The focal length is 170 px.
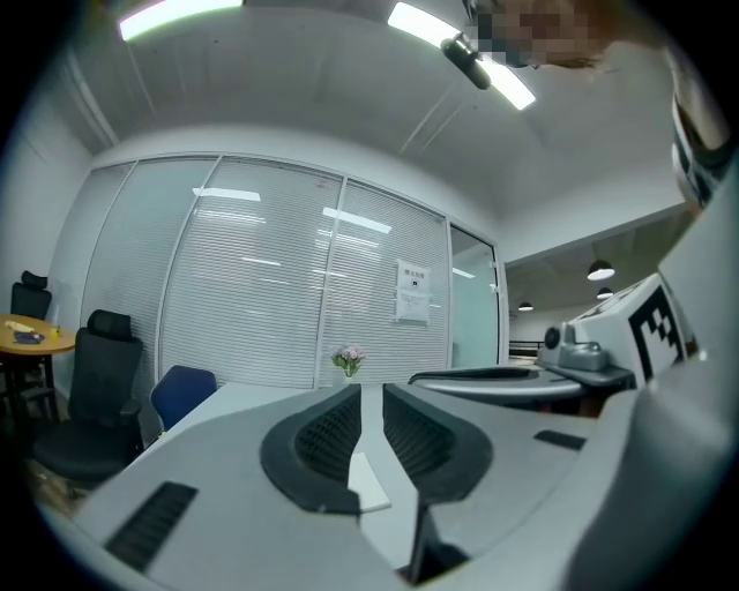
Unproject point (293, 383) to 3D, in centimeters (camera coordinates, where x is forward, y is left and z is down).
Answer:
(95.6, 48.6, 53.9)

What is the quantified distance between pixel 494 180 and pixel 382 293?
2.907 meters

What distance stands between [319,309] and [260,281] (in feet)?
1.375

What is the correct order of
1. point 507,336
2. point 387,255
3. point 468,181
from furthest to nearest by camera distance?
point 468,181, point 507,336, point 387,255

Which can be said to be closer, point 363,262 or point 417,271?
point 363,262

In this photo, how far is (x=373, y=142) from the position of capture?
1513mm

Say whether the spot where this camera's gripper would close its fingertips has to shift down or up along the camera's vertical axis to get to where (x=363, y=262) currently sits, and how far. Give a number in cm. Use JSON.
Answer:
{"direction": "up", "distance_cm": 30.9}

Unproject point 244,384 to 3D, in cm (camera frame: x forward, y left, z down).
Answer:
(82.4, 75.8, 52.1)

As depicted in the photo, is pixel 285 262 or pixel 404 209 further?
pixel 404 209

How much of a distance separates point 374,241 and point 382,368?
95.8 cm

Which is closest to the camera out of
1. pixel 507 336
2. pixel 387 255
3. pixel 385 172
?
pixel 387 255

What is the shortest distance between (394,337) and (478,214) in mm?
1971

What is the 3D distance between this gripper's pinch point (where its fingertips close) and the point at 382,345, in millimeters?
1140

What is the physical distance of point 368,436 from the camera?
532mm

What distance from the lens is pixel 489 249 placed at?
1.976 metres

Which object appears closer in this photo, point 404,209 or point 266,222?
point 266,222

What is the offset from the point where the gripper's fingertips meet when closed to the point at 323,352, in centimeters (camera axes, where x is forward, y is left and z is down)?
(94.9, 31.8, 30.3)

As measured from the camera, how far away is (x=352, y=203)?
1307 mm

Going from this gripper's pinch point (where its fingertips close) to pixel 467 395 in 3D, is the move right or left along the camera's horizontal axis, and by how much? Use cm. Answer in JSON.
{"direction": "right", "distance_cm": 4.8}

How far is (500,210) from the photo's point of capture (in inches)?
81.50

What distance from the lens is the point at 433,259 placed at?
1.511m

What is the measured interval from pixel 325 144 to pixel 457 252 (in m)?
1.721

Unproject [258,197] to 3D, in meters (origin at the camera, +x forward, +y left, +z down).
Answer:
(1.025, 0.830, -0.724)

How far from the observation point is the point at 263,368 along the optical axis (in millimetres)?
904

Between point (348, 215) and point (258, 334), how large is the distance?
1.060 metres

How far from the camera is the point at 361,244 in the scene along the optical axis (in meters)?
1.276

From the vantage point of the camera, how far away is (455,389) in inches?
3.68
